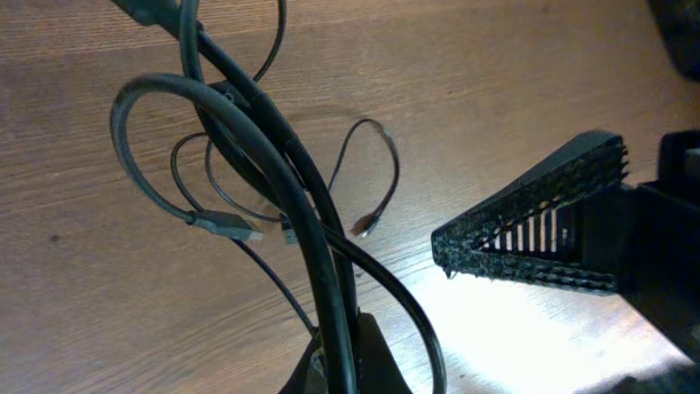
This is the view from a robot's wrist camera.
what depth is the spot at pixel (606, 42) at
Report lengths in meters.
0.534 meters
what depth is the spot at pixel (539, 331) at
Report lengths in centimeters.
49.6 centimeters
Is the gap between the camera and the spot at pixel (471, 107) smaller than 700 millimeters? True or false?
true
